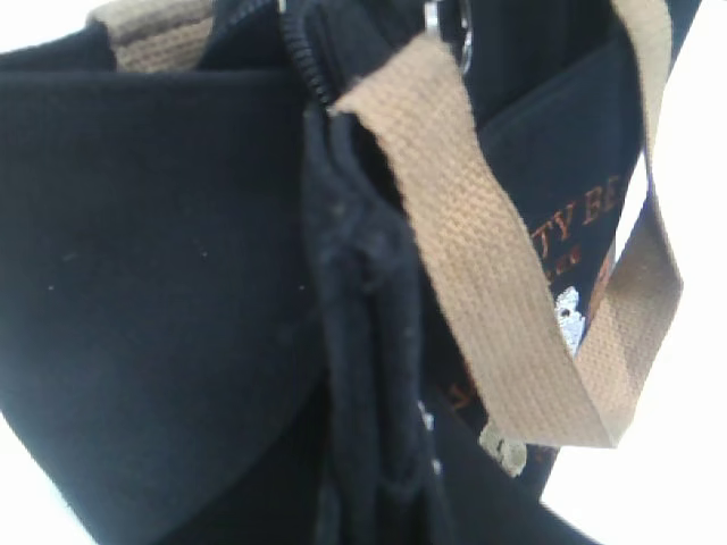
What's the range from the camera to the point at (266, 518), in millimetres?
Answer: The point at (266, 518) sits about 66 mm away.
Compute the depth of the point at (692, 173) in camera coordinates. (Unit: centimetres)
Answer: The point at (692, 173) sits about 26.6 cm away.
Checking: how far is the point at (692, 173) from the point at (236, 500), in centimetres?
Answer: The distance is about 26.9 cm.
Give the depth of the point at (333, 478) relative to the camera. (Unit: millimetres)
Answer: It's about 75 mm away.
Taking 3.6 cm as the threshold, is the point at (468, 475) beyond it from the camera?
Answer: Yes.
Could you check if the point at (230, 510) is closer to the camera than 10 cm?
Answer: Yes.
